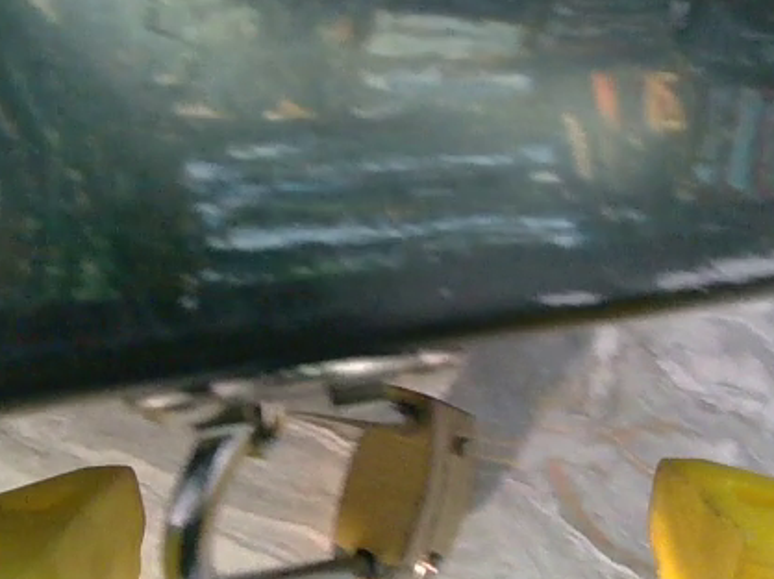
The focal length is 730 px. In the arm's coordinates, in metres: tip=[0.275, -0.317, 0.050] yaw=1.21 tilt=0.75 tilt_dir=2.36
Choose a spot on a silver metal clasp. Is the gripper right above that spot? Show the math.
Silver metal clasp: at (411, 474)
Spot straight below the gripper: (363, 493)
Error right in the picture: about 0.007 m
Error up in the picture: about 0.002 m
Picture right, in the arm's axes = (cos(yaw), sin(yaw)) = (cos(1.21), sin(1.21)) = (0.353, 0.936)
Picture up, in the arm's axes = (-sin(yaw), cos(yaw)) = (-0.936, 0.353)
Move = error right * picture right + error up * picture up = 0.007 * (0.353, 0.936) + 0.002 * (-0.936, 0.353) = (0.001, 0.007) m
Target = tip + move = (0.275, -0.317) + (0.001, 0.007) = (0.276, -0.310) m
Distance to move = sqrt(0.001^2 + 0.007^2) = 0.007 m
Lined up (within 0.02 m)? 0.007 < 0.02, so yes
